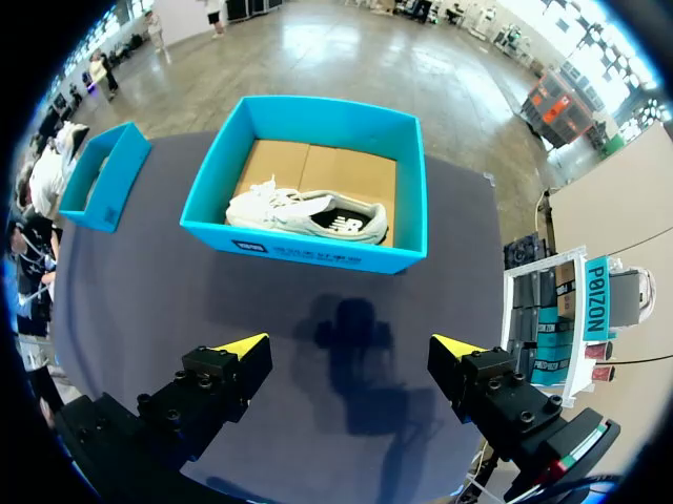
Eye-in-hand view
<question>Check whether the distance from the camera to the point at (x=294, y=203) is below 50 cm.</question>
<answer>yes</answer>
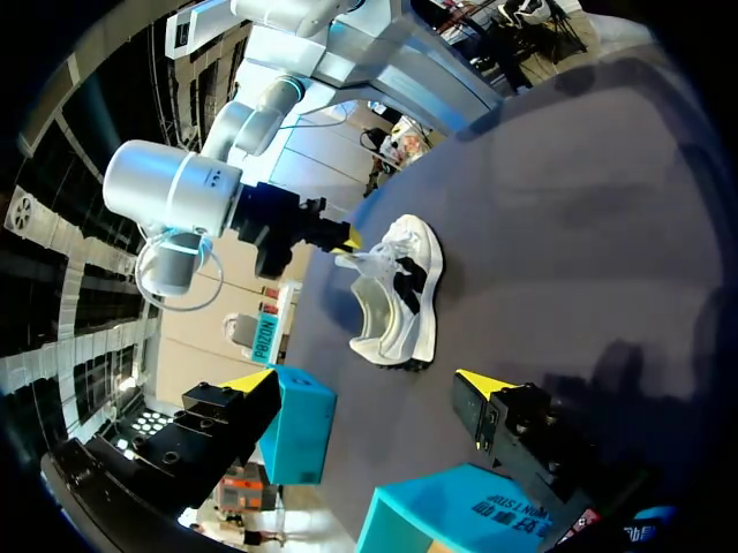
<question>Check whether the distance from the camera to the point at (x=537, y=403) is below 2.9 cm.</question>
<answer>no</answer>
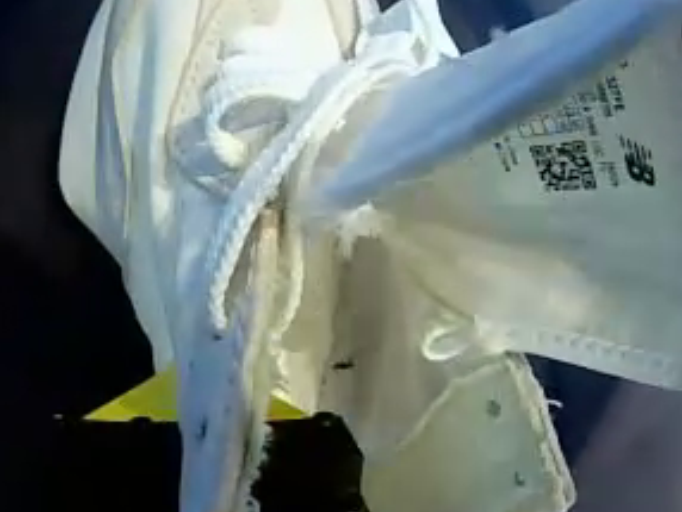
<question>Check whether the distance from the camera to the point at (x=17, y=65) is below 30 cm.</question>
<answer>yes</answer>
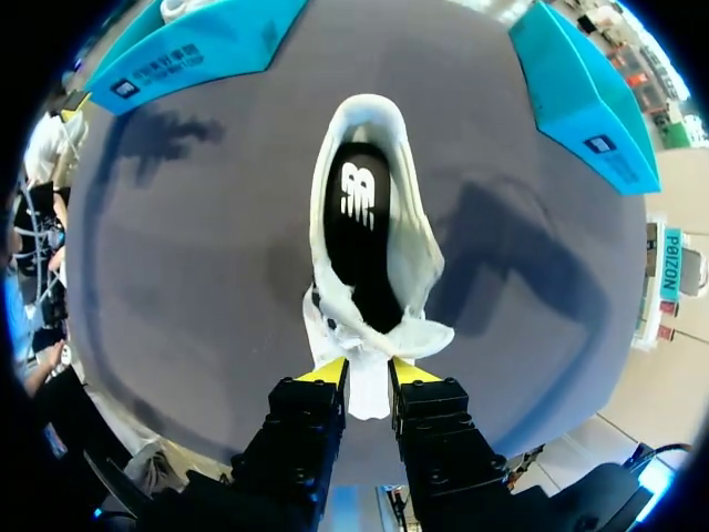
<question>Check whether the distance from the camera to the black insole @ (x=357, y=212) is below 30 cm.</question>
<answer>yes</answer>
